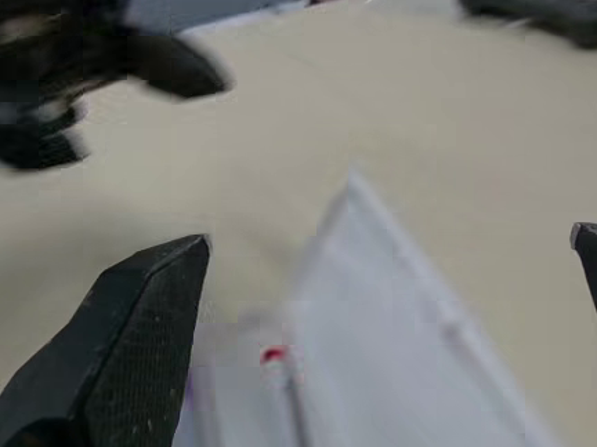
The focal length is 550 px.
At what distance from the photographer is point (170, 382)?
84 millimetres

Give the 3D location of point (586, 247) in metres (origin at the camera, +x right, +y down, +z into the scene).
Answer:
(0.052, 0.004, 0.095)

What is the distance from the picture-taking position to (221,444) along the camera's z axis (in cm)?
27.0

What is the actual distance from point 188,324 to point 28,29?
0.593ft

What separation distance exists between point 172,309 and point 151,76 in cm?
20.0

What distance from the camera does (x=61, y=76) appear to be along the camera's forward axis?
238 millimetres

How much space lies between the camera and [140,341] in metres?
0.07

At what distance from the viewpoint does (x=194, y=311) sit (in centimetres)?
9.9

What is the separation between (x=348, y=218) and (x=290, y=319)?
8.5 cm

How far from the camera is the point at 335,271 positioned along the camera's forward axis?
0.27 m

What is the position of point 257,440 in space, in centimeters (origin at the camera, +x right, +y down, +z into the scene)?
(-1.9, 10.3, 26.7)

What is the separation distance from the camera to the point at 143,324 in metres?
0.07

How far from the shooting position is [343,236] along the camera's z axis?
0.875 ft

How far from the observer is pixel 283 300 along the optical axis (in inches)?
13.24

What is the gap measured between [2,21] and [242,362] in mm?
197

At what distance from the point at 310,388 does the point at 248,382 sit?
0.03 meters

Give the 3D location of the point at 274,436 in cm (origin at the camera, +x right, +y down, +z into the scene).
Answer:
(-1.1, 10.1, 26.7)
